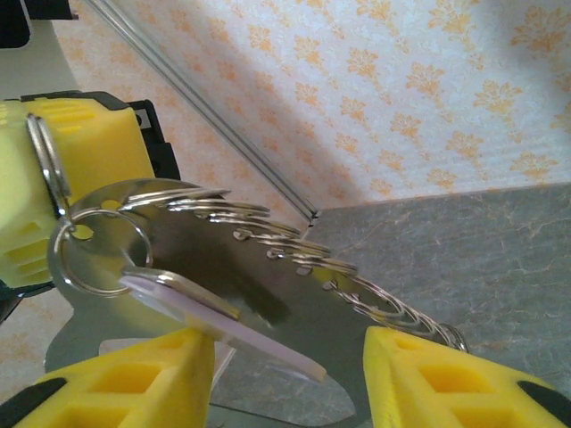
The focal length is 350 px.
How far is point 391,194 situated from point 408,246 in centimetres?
15.8

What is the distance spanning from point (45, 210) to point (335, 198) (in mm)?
821

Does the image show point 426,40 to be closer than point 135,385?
No

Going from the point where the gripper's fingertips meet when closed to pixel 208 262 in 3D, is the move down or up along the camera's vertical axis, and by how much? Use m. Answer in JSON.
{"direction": "up", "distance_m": 0.024}

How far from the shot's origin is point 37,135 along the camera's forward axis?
6.6 centimetres

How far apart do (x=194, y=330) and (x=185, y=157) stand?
78.1 cm

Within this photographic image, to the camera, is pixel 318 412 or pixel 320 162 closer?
pixel 318 412

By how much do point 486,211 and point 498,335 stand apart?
0.683 ft

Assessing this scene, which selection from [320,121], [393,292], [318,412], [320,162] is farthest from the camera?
[320,162]

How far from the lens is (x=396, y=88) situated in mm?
520

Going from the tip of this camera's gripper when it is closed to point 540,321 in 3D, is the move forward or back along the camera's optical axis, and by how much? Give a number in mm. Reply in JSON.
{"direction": "forward", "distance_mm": 293}

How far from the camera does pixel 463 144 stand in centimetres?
53.4

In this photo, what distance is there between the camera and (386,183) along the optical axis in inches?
28.12

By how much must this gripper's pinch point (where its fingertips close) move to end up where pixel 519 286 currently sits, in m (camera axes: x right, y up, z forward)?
(0.285, -0.059, 0.335)

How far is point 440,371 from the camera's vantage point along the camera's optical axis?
0.232 feet

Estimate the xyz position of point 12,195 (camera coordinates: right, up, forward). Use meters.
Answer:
(-0.054, 0.003, 0.067)

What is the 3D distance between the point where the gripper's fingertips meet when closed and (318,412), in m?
0.49

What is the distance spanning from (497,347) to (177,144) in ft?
2.36

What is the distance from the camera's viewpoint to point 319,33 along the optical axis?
1.696 feet

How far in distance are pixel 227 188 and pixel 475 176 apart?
548mm

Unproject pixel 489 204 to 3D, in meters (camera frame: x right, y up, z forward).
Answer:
(0.317, 0.010, 0.549)

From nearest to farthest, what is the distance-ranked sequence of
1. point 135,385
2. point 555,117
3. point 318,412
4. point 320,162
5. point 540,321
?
point 135,385 → point 540,321 → point 555,117 → point 318,412 → point 320,162

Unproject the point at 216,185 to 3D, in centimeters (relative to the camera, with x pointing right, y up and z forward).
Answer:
(-17.8, 6.4, 85.5)

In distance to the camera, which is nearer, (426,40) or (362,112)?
(426,40)

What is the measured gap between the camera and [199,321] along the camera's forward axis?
7.0 cm

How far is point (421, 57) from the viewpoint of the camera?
460 millimetres

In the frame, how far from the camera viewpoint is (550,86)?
1.318 ft
